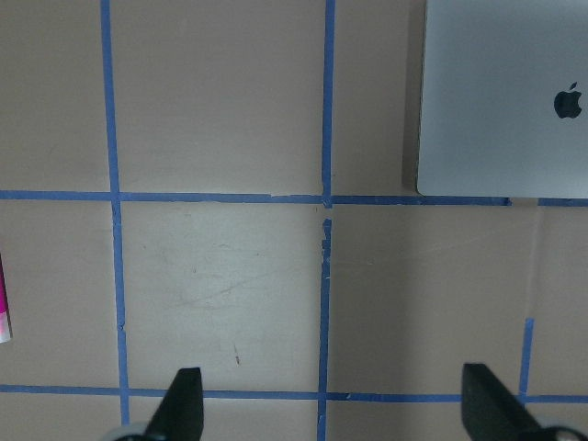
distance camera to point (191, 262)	19.5 in
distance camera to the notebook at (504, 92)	17.8 in
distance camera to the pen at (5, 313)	19.9 in
